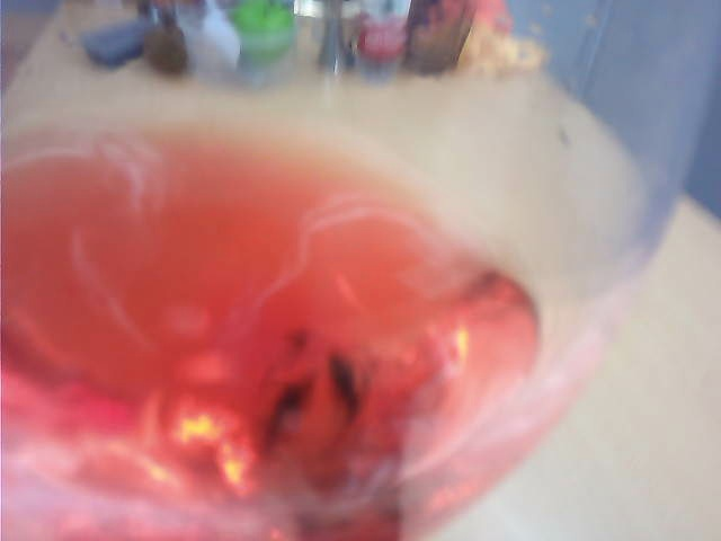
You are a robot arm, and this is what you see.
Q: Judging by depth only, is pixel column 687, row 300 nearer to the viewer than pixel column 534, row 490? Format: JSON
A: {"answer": false}
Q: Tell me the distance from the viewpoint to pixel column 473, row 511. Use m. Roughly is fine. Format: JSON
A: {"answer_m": 0.30}
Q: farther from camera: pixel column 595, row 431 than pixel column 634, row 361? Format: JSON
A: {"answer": false}
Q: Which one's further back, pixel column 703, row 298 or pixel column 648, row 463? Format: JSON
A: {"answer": "pixel column 703, row 298"}
